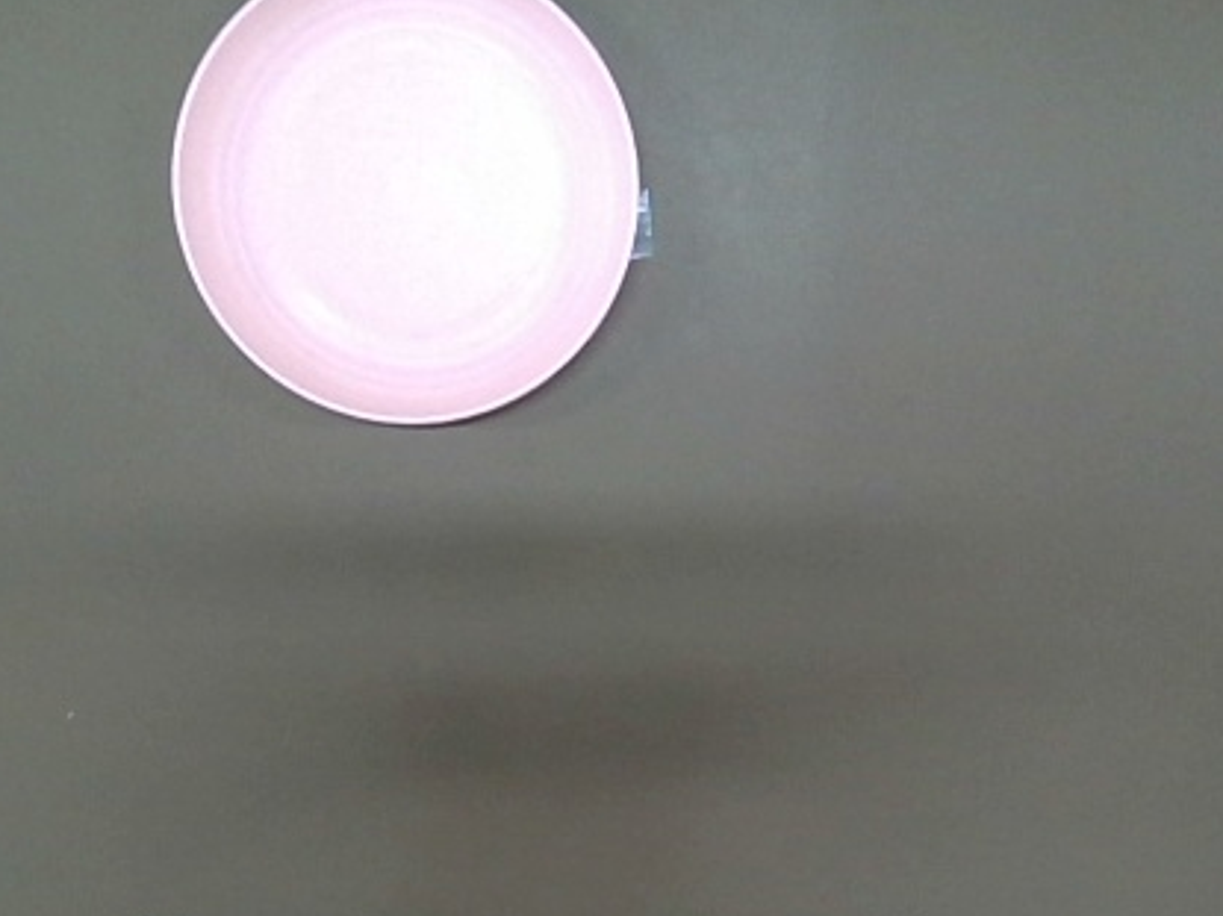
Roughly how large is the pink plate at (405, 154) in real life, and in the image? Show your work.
Real span: about 19.7 cm
Opposite edges: (237, 16), (572, 351)
Span in pixels = sqrt((572 - 237)^2 + (351 - 16)^2) = 474 px
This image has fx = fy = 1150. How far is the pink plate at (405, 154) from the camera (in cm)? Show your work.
Depth = focal length * real span / span in pixels = 1150 * 19.7 / 474 = 47.8 cm
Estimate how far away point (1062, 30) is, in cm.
50.1
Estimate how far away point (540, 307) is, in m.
0.51
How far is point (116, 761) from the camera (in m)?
0.55
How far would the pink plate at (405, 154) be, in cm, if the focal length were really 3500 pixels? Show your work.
Depth = focal length * real span / span in pixels = 3500 * 19.7 / 474 = 145.5 cm
